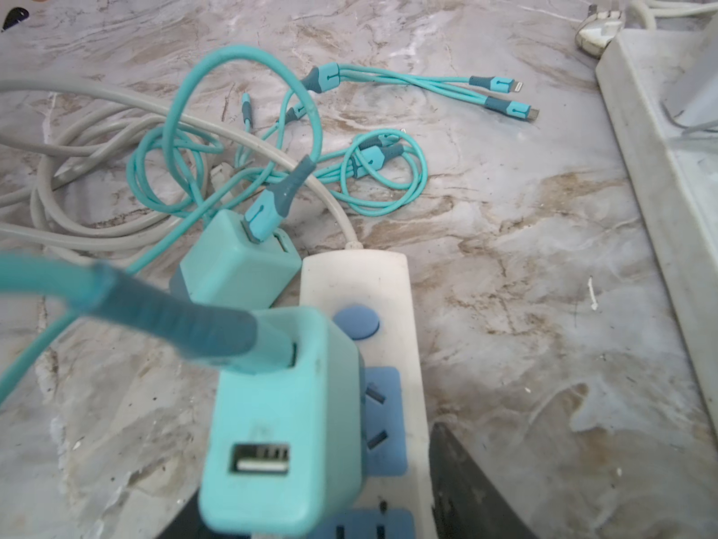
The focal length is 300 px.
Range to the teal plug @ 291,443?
57 millimetres
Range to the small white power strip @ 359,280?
137 millimetres
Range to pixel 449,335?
155 millimetres
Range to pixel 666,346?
152 millimetres
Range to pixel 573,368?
146 millimetres
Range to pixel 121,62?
290 millimetres
